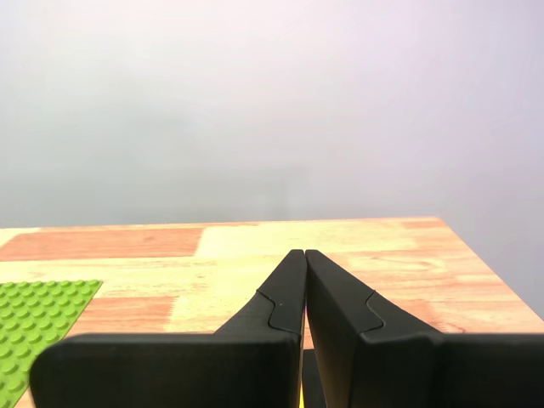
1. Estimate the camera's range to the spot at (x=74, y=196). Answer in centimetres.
103.1 cm
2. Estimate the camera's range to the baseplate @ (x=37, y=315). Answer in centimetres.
34.0 cm
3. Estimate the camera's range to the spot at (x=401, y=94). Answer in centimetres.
93.0 cm
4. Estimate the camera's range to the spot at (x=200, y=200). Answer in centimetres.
105.5 cm
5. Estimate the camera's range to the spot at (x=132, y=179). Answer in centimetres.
101.7 cm
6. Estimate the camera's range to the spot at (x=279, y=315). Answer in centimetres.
6.3 cm
